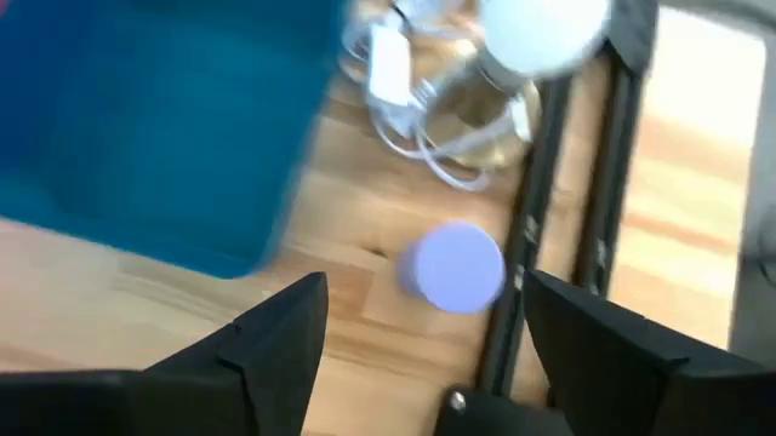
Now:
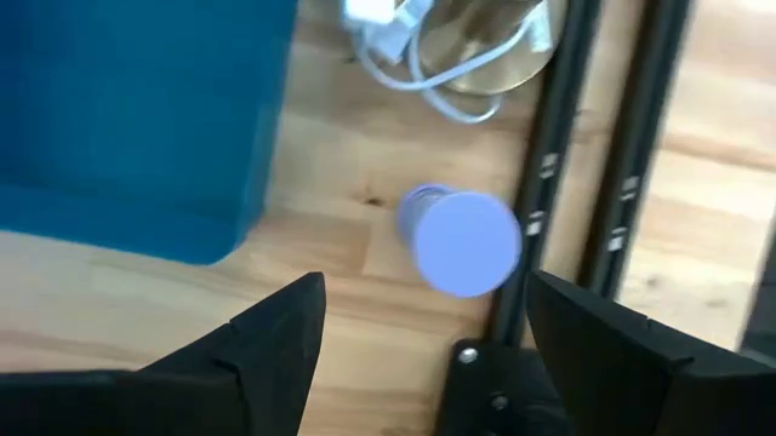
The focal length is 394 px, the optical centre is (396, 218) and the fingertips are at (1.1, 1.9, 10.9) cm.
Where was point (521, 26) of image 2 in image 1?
[507, 118]
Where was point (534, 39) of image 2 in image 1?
[517, 130]
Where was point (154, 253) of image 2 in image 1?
[184, 262]
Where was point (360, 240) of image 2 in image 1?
[362, 285]
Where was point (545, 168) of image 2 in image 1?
[528, 230]
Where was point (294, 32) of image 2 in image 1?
[324, 108]
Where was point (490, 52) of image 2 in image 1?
[483, 134]
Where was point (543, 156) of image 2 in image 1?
[526, 222]
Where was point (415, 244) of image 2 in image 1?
[416, 271]
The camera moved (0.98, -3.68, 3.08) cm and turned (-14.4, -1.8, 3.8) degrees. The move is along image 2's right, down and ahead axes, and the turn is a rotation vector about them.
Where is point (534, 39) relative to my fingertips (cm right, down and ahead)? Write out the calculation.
In image 1: (517, 130)
Lens distortion: small
Corrected for the turn = (517, 130) rotated by (14.4, 1.8, -3.8) degrees = (533, 6)
Parallax in y = 6 - 39 = -33 px
Pixels from centre = 6 - 218 = -212 px
Depth = (focal length × move down - pixels from centre × move ahead) / parallax = (394 × (-3.68) - (-212) × 3.08) / (-33) = (-1449.92 - (-652.96)) / (-33) = -796.96 / (-33) = 24.2 cm
Right of the camera ≈ 8.5 cm
Down from the camera ≈ -11.2 cm
Offset = (right, down, depth) - fingertips = (8.5, -11.2, 24.2) - (1.1, 1.9, 10.9) = (7.4, -13.1, 13.3) cm
If I closed now, would that point be between the fingertips? no
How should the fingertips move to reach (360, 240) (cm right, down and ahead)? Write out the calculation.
In image 1: (362, 285)
Lens distortion: small
Corrected for the turn = (362, 285) rotated by (14.4, 1.8, -3.8) degrees = (376, 187)
Parallax in y = 187 - 240 = -53 px
Pixels from centre = 187 - 218 = -31 px
Depth = (focal length × move down - pixels from centre × move ahead) / parallax = (394 × (-3.68) - (-31) × 3.08) / (-53) = (-1449.92 - (-95.48)) / (-53) = -1354.44 / (-53) = 25.6 cm
Right of the camera = (x - centre x) × depth / focal length = (360 - 396) × 25.6 / 394 = -2.3 cm
Down from the camera = (y - centre y) × depth / focal length = (240 - 218) × 25.6 / 394 = 1.4 cm
Offset = (right, down, depth) - fingertips = (-2.3, 1.4, 25.6) - (1.1, 1.9, 10.9) = (-3.4, -0.5, 14.7) cm
If I closed now, would that point be between the fingertips? no
